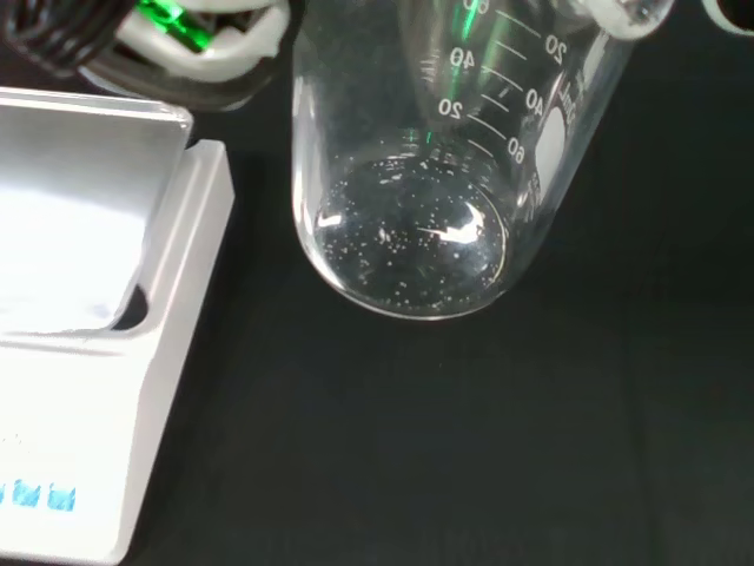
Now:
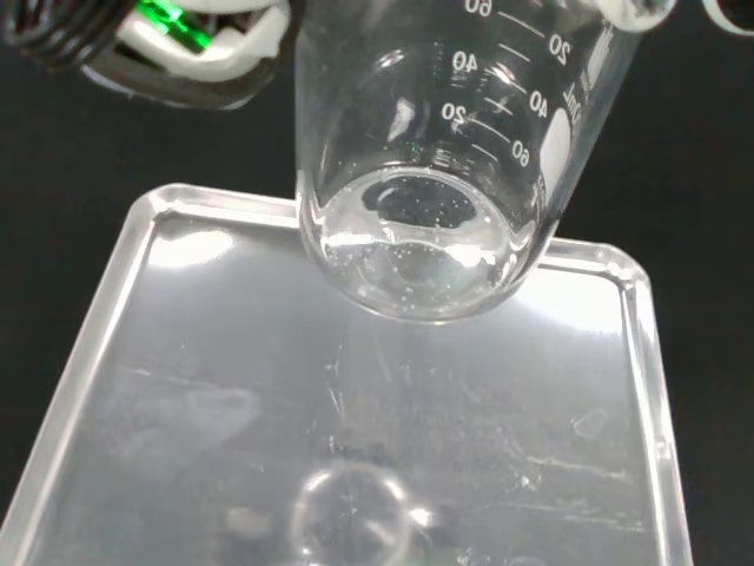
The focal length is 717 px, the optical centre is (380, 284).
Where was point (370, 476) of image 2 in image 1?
out of view
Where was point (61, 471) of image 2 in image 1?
out of view
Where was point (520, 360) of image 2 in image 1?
[98, 166]
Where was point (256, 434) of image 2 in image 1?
out of view
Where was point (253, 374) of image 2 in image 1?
out of view
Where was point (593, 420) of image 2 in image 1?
[131, 195]
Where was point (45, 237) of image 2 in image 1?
out of view
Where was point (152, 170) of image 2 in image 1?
out of view
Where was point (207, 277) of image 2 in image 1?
out of view
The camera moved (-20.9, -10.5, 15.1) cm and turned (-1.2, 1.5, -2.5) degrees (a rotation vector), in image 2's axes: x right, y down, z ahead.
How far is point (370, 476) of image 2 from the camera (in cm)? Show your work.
In image 1: out of view, so can't triangulate
Estimated depth ≈ 21.2 cm
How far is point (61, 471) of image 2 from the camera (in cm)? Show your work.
In image 1: out of view, so can't triangulate
Estimated depth ≈ 20.4 cm
